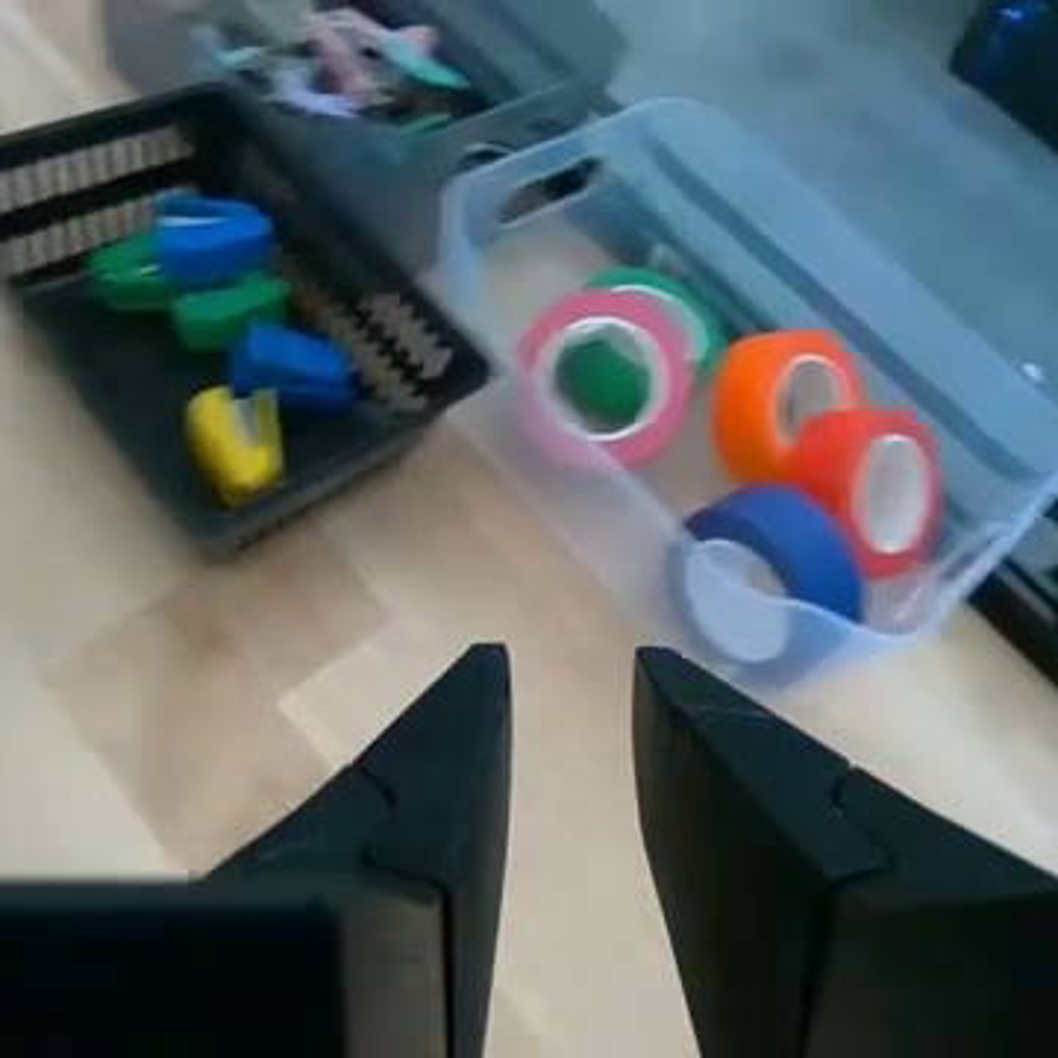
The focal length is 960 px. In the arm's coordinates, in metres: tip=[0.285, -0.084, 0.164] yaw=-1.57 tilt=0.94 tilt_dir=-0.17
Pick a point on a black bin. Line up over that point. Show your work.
Black bin: pixel (36, 180)
Spot straight below the gripper: (371, 942)
Gap right in the image ≈ -0.133 m
Gap up in the image ≈ 0.216 m
Image right, in the arm's axes = (cos(yaw), sin(yaw)) = (cos(-1.57), sin(-1.57)) = (0.001, -1.000)
Image up, in the arm's axes = (-sin(yaw), cos(yaw)) = (1.000, 0.001)
Move = gap right × image right + gap up × image up = -0.133 × (0.001, -1.000) + 0.216 × (1.000, 0.001) = (0.216, 0.133) m
Goal = tip + move = (0.285, -0.084) + (0.216, 0.133) = (0.501, 0.049) m
Length of the move = √(0.216² + 0.133²) = 0.254 m
Lined up to begin with (within 0.02 m)? 0.254 ≥ 0.02, so no
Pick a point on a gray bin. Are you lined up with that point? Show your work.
Gray bin: pixel (539, 45)
Spot straight below the gripper: (371, 942)
Gap right in the image ≈ 0.037 m
Gap up in the image ≈ 0.340 m
Image right, in the arm's axes = (cos(yaw), sin(yaw)) = (cos(-1.57), sin(-1.57)) = (0.001, -1.000)
Image up, in the arm's axes = (-sin(yaw), cos(yaw)) = (1.000, 0.001)
Move = gap right × image right + gap up × image up = 0.037 × (0.001, -1.000) + 0.340 × (1.000, 0.001) = (0.340, -0.037) m
Goal = tip + move = (0.285, -0.084) + (0.340, -0.037) = (0.625, -0.121) m
Length of the move = √(0.340² + (-0.037)²) = 0.342 m
Lined up (within 0.02 m)? 0.342 ≥ 0.02, so no
